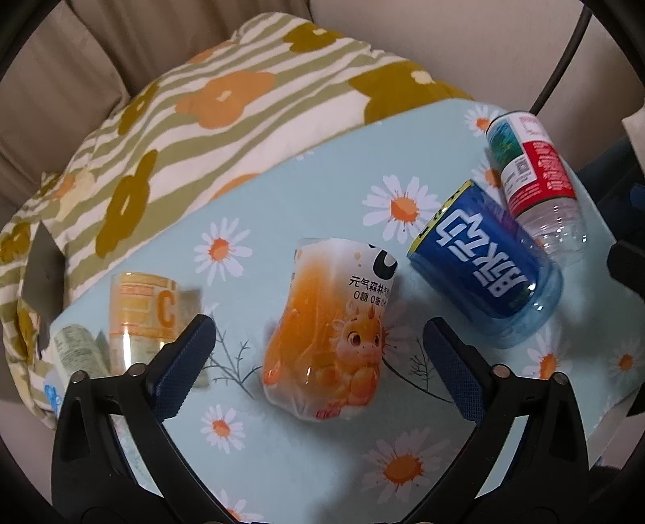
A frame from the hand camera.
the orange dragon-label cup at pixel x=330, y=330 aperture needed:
5 centimetres
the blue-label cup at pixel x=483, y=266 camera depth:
10 centimetres
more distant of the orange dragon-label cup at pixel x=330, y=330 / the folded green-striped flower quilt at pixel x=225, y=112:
The folded green-striped flower quilt
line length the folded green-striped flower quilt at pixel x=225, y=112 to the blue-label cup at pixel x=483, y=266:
66 centimetres
